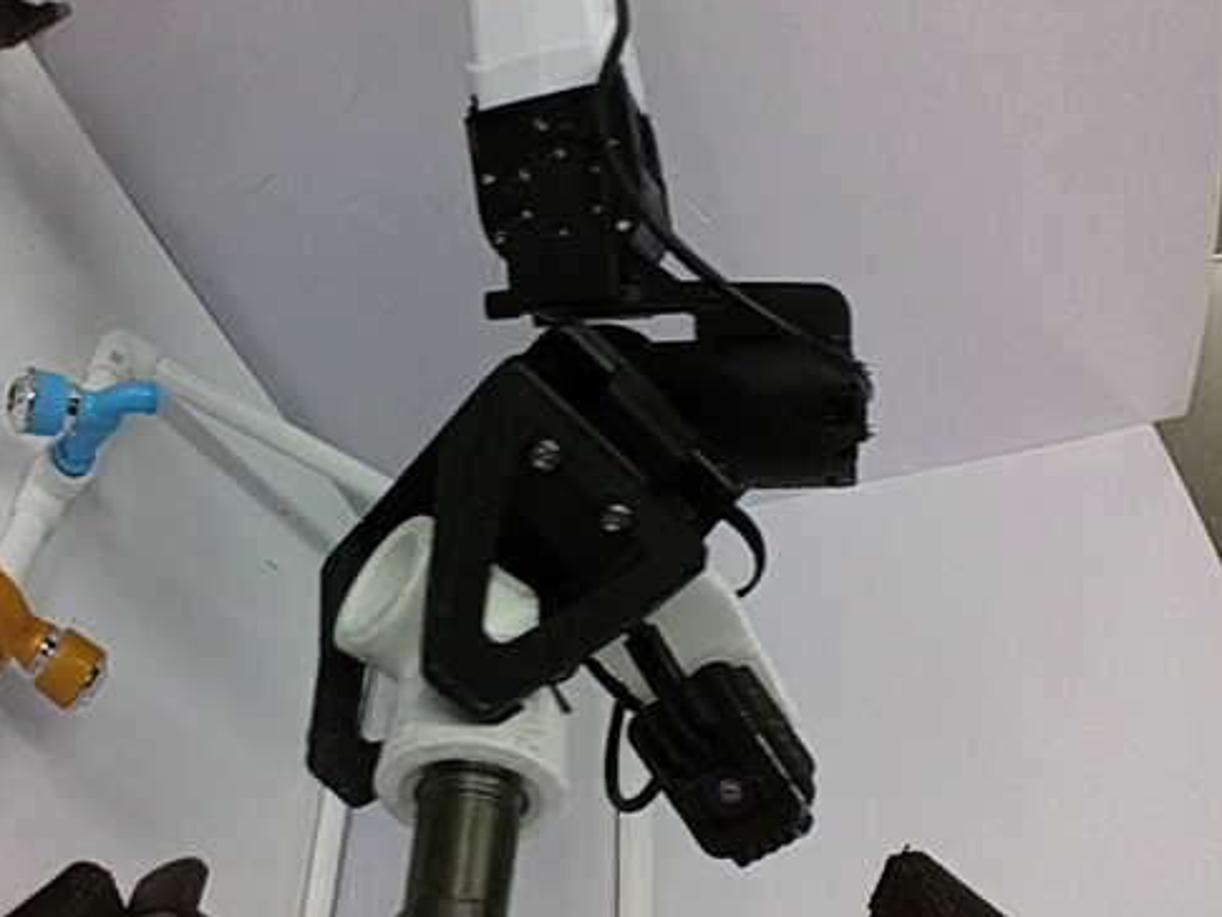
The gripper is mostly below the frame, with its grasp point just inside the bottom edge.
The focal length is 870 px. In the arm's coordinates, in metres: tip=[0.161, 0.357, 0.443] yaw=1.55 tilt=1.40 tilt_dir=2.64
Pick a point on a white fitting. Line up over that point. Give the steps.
White fitting: pixel (381, 615)
Where the gripper would land: (292, 913)
Offset right in the picture ≈ 0.040 m
Offset up in the picture ≈ 0.064 m
Picture right, in the arm's axes = (cos(yaw), sin(yaw)) = (cos(1.55), sin(1.55)) = (0.021, 1.000)
Picture up, in the arm's axes = (-sin(yaw), cos(yaw)) = (-1.000, 0.021)
Move = offset right * picture right + offset up * picture up = 0.040 * (0.021, 1.000) + 0.064 * (-1.000, 0.021) = (-0.063, 0.041) m
New position = tip + move = (0.161, 0.357) + (-0.063, 0.041) = (0.098, 0.398) m
Distance to move = sqrt((-0.063)^2 + 0.041^2) = 0.075 m
Lined up before the move (within 0.02 m)? 0.075 >= 0.02, so no
